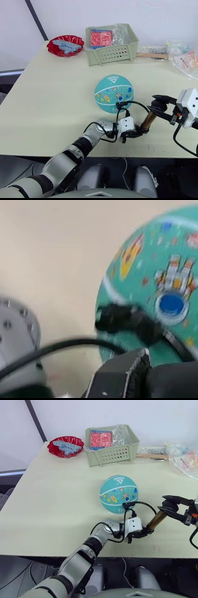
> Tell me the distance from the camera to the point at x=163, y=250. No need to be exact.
10 inches, roughly.
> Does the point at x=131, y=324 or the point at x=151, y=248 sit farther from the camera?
Looks like the point at x=151, y=248.
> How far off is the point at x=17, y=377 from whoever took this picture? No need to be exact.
The camera is 10 inches from the point at x=17, y=377.
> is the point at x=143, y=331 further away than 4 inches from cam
Yes.
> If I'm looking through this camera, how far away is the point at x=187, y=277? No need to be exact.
Maybe 9 inches.
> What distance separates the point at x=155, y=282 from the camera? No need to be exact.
I'd say 9 inches.
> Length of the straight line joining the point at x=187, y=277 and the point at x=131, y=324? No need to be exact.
Close to 2 inches.
